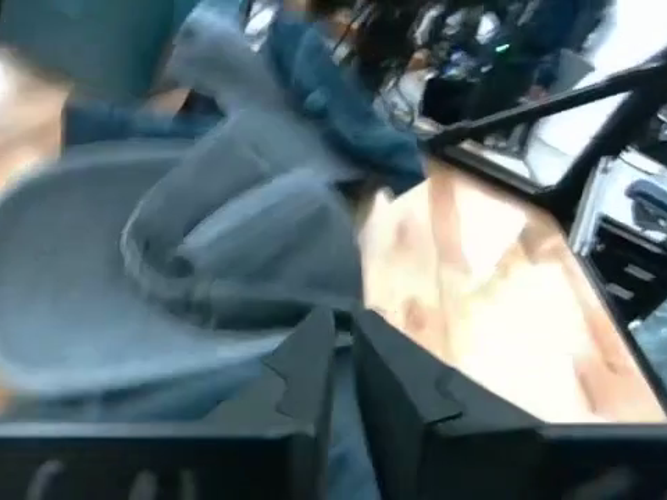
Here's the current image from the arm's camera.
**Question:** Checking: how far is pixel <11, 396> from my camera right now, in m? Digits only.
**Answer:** 0.193

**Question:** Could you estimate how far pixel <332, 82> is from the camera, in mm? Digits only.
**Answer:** 424

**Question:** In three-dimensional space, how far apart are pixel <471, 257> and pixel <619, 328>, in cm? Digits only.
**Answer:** 18.4

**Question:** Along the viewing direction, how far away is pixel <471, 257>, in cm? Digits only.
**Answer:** 50.1

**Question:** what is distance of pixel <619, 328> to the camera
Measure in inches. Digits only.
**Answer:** 20.2

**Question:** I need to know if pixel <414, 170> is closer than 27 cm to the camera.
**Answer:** no

